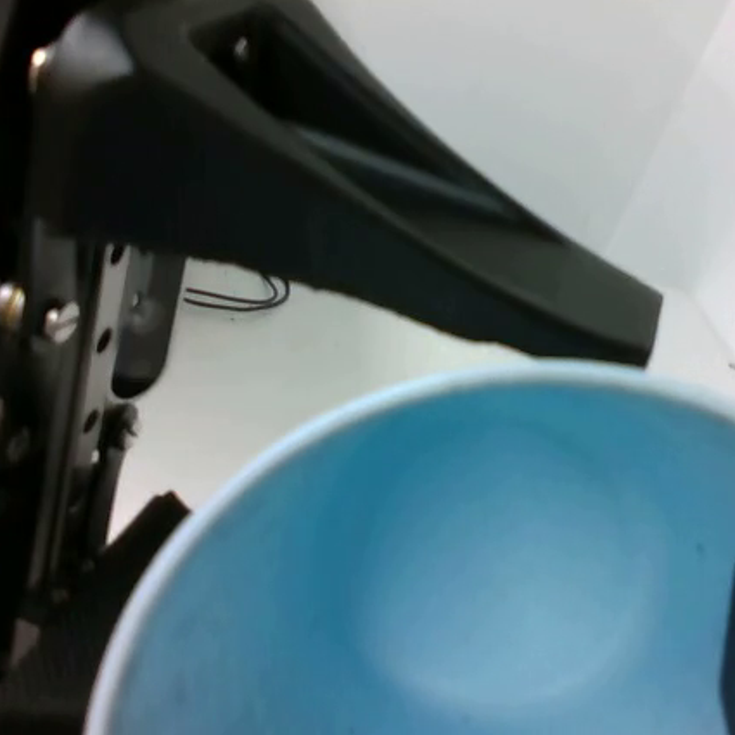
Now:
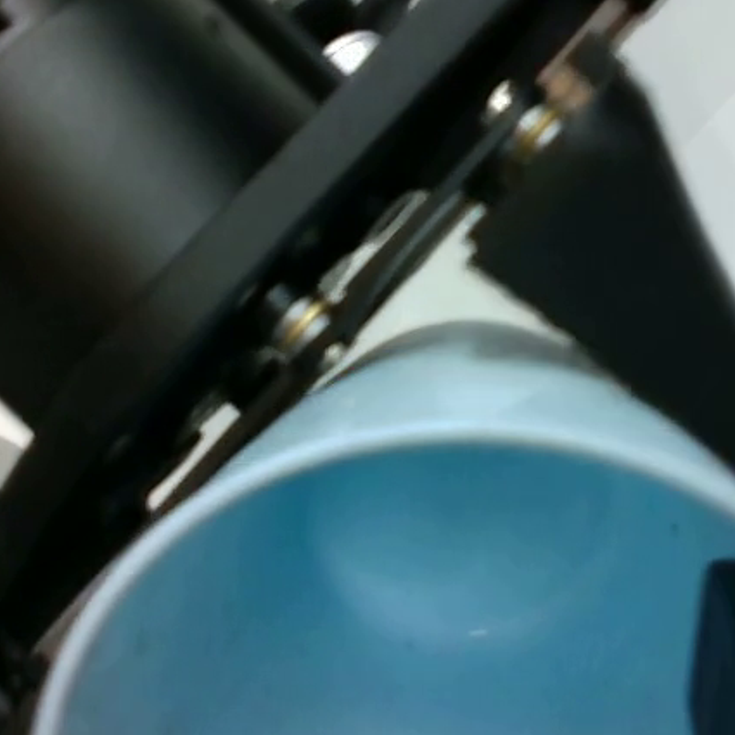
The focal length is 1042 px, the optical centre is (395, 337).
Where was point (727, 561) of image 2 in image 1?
on the gripper
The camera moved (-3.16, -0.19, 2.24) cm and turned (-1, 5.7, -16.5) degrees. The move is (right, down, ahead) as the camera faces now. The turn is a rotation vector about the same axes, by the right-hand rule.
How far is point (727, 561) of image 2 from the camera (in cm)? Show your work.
In image 1: it moves with the camera, so can't triangulate
Estimated depth ~ 11.3 cm
